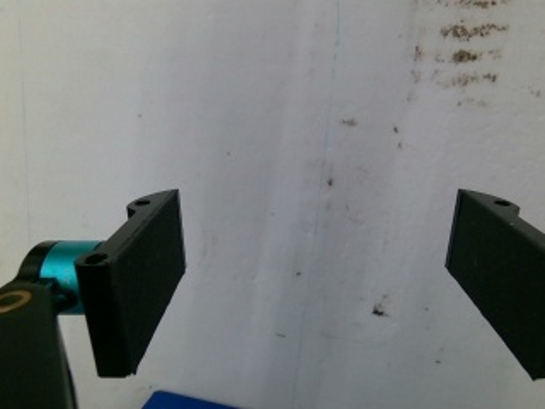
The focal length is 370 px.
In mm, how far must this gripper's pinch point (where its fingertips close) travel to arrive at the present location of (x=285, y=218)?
89

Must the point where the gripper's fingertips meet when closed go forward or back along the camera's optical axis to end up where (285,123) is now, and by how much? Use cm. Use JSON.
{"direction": "forward", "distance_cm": 7.9}

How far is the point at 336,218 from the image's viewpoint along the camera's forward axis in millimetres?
196

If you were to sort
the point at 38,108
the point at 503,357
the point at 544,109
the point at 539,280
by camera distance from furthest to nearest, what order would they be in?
the point at 38,108
the point at 503,357
the point at 544,109
the point at 539,280

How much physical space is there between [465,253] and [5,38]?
261mm

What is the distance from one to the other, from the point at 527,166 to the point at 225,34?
163 mm

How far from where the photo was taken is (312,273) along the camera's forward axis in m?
0.204

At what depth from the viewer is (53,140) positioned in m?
0.222

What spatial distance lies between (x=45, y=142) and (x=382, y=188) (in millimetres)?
197

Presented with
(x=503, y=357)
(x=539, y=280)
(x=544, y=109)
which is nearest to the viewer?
(x=539, y=280)

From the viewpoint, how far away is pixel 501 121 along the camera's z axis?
171 mm

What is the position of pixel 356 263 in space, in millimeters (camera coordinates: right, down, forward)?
(46, 32, 198)

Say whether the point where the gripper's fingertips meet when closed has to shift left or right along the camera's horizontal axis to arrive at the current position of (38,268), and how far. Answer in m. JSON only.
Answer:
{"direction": "left", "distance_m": 0.063}

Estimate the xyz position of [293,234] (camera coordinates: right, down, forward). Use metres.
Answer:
(0.012, 0.016, 0.202)

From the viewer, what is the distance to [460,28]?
16.8 centimetres

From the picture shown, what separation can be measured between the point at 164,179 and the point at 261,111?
0.068 meters

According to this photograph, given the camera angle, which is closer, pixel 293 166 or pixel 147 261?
pixel 147 261

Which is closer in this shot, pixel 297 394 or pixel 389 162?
pixel 389 162

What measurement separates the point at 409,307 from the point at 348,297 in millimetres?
33

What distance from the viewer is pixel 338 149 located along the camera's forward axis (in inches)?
7.45

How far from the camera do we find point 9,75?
22.0 centimetres

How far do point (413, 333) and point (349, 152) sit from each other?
10.4 centimetres

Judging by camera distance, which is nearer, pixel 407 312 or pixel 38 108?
pixel 407 312

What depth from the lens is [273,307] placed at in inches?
8.38

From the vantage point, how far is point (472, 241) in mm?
94

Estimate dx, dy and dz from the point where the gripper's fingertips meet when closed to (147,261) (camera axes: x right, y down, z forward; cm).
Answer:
(-4.1, 0.5, -3.0)

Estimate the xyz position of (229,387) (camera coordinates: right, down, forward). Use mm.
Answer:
(-27, 113, 229)
